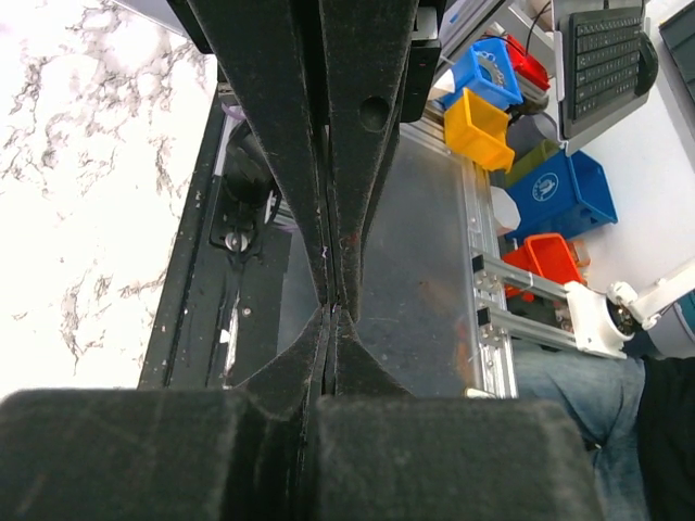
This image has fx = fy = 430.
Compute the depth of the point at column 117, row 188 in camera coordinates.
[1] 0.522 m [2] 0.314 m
1

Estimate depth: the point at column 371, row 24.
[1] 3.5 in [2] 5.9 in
1

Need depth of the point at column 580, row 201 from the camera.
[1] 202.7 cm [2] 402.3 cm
1

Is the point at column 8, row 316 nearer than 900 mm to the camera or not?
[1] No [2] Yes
2

